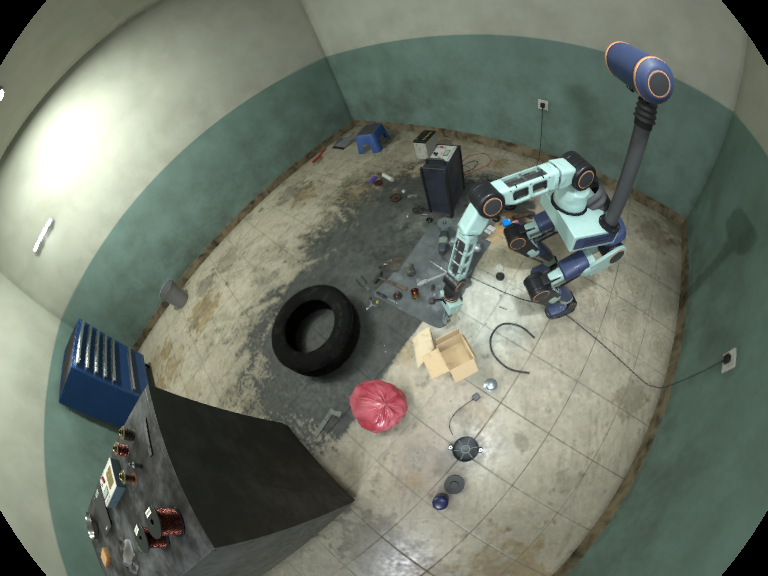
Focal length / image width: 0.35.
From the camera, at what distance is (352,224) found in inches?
81.70

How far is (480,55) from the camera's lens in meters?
1.445

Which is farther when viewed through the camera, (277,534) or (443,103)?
(443,103)

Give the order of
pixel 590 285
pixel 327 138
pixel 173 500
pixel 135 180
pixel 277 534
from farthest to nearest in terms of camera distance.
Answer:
pixel 327 138 > pixel 135 180 > pixel 590 285 > pixel 277 534 > pixel 173 500

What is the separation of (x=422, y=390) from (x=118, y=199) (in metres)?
3.040

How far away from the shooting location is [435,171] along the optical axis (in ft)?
5.099

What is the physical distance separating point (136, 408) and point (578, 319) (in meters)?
2.054

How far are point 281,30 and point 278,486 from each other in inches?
147.86

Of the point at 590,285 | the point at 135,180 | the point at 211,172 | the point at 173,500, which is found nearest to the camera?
the point at 173,500

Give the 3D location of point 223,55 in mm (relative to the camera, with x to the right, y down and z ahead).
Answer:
(-1582, -2291, 1573)

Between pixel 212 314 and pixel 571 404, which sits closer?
pixel 571 404

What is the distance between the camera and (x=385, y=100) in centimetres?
251.4

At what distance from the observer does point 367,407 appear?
1189 mm

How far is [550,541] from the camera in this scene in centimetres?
65.5

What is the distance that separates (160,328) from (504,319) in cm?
331.0

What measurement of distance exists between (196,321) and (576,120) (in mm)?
3655

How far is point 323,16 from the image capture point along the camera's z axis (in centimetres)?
177.7

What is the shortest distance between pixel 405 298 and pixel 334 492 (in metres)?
1.136

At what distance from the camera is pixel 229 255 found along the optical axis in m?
2.435

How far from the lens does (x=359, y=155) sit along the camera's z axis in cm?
268.6

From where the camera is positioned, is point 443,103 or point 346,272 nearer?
point 346,272

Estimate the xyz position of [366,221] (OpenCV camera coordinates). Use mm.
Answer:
(-137, -520, 2046)

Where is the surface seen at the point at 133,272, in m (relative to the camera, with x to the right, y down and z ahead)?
(-2.637, -0.163, 1.935)
